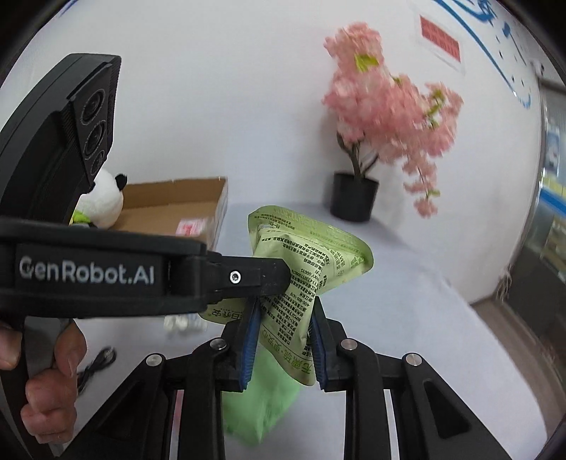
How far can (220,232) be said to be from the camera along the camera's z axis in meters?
0.448

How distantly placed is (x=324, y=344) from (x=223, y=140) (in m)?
0.576

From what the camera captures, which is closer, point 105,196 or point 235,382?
point 235,382

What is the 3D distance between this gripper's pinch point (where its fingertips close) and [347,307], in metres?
0.173

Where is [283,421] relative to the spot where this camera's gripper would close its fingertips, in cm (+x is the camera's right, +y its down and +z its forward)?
(0.2, 11.3, 1.1)

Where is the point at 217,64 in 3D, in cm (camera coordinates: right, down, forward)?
(-16.6, -47.5, 41.5)

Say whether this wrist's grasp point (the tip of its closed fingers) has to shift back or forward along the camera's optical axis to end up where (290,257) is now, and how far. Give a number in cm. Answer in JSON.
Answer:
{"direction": "back", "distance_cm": 2.2}

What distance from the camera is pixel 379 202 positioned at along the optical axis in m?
0.658

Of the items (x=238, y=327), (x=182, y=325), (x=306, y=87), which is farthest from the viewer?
(x=306, y=87)

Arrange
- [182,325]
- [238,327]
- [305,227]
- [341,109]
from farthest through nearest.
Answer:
[341,109] → [182,325] → [305,227] → [238,327]

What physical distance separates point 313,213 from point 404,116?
0.347 metres

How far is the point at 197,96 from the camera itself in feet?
1.484

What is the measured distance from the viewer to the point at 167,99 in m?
0.437

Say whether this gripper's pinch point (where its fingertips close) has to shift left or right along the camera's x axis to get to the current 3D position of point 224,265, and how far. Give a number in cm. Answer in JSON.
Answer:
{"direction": "left", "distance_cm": 2.0}

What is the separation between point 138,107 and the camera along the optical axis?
0.425 meters

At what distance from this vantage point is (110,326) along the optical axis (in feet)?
0.658

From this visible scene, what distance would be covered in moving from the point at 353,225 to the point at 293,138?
0.285 meters

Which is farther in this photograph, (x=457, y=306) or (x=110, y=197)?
(x=110, y=197)

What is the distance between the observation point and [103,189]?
1.213 ft

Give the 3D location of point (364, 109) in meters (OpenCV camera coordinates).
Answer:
(0.151, -0.243, 0.320)

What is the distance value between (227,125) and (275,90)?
160 mm

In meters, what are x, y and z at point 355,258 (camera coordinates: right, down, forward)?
(0.040, 0.007, 0.113)

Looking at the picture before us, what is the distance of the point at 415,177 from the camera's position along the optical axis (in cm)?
54.6

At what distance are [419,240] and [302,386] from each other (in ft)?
2.752

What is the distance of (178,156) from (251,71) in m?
0.308

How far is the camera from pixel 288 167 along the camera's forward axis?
591 millimetres
